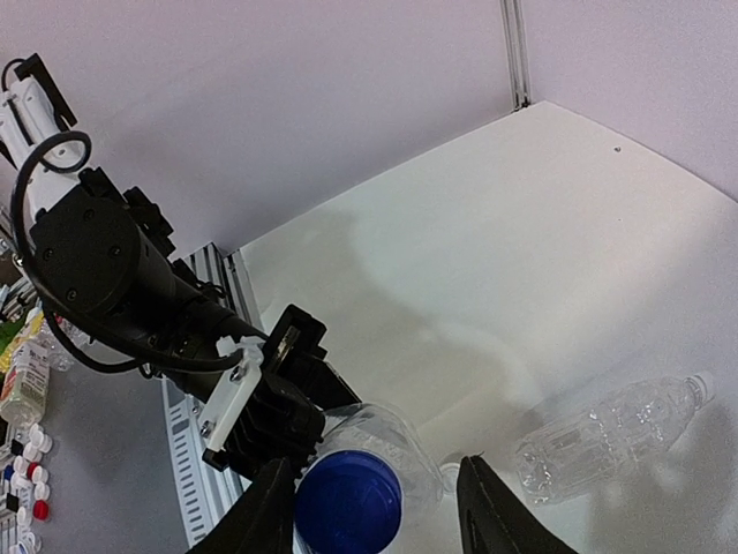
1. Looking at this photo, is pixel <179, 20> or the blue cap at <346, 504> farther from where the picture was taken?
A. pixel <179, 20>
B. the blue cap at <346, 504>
A
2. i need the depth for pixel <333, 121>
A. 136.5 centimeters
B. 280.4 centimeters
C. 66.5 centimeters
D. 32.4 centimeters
C
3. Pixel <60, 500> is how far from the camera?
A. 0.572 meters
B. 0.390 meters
B
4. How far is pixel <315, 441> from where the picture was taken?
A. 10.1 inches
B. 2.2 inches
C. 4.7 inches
C
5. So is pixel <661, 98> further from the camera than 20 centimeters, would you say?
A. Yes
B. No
A
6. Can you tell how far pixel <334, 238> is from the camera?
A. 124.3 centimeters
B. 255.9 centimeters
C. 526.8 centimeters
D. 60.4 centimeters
D
